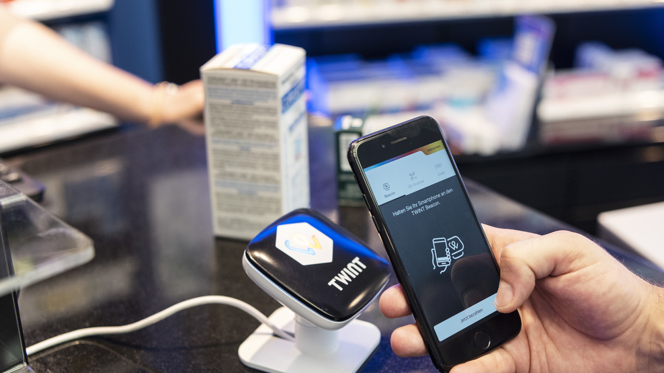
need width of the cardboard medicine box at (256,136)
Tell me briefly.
Something like 6.6 cm.
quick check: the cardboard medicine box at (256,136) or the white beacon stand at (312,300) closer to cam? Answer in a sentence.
The white beacon stand is closer.
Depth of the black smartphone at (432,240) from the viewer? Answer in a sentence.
The black smartphone at (432,240) sits about 57.9 cm away.
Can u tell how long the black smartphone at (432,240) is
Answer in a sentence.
I'd put the black smartphone at (432,240) at 13.4 cm.
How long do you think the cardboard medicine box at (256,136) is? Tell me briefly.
close to 12.8 cm
